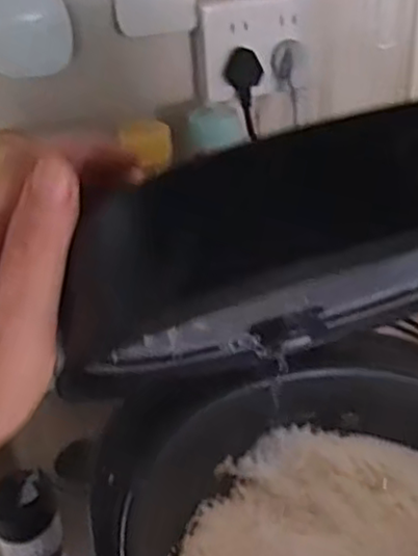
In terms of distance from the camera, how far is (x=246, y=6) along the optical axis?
632mm

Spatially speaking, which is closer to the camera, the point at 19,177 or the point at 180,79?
the point at 19,177

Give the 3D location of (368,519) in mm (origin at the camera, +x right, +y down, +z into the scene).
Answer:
(98, 149, 444)

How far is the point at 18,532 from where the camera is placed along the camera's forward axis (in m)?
0.545

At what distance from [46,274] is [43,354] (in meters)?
0.027

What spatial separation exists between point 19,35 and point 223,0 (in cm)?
18.9

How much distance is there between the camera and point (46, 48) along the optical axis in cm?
57.4

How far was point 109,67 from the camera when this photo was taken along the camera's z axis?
0.642 m

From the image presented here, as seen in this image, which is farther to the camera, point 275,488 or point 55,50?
point 55,50

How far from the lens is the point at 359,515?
17.53 inches

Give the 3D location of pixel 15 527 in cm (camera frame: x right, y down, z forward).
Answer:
(-14.5, 18.7, 54.6)

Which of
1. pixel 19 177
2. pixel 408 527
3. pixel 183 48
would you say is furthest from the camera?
pixel 183 48

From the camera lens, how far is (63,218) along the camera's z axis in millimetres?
231

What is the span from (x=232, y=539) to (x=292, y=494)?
1.86 inches

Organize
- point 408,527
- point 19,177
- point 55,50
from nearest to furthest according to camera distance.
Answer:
point 19,177 → point 408,527 → point 55,50

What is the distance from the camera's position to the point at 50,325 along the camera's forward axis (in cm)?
23.7

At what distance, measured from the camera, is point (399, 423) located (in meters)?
0.505

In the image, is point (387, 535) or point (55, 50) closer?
point (387, 535)

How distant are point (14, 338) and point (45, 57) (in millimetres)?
405

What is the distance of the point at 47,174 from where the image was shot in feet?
0.751

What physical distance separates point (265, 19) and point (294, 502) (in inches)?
16.36

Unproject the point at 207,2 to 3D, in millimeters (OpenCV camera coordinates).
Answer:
(-1, -244, 633)

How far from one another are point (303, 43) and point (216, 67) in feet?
0.274
